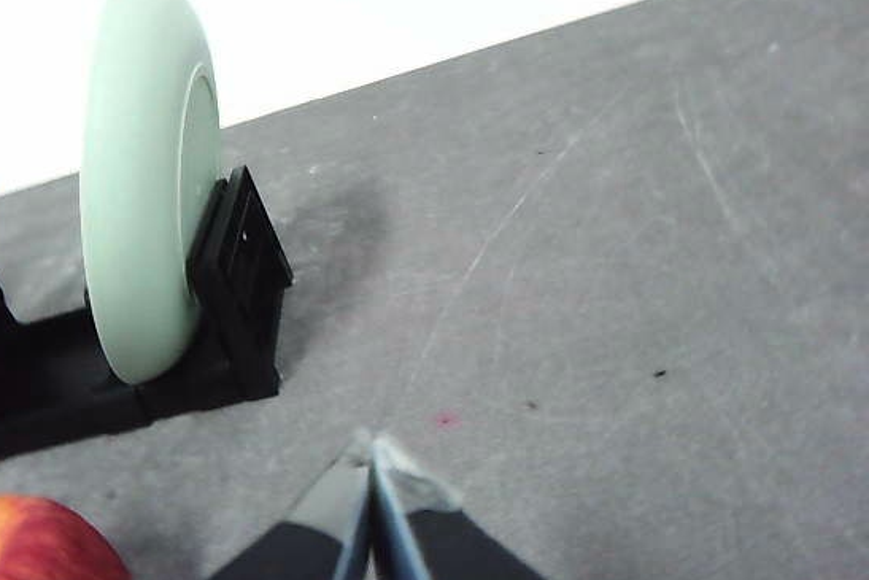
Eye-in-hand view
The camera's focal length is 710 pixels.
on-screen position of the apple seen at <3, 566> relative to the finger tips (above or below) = below
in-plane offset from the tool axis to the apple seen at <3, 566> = 113mm left, then 79mm down
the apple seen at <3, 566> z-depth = 221mm
